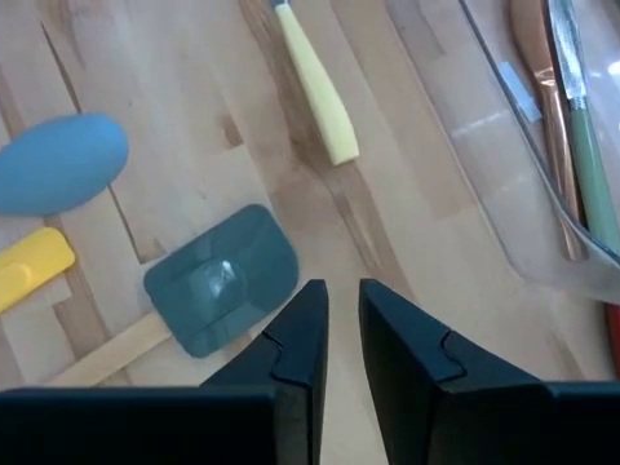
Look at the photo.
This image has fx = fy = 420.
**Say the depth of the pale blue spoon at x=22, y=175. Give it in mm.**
249

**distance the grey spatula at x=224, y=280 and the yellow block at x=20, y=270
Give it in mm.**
120

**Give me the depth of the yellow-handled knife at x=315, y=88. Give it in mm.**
257

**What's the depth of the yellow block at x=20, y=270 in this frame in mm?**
244

